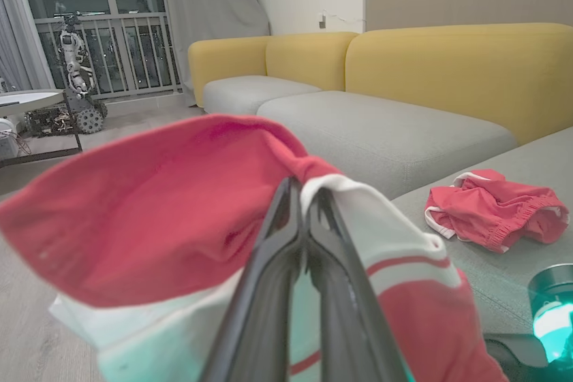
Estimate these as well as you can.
The true width of the red garment @ column 494, row 210 is 114 millimetres.
The range from the camera to the clothing @ column 137, row 236 is 115 millimetres.
Judging by eye, the red garment @ column 494, row 210 is 506 millimetres from the camera.
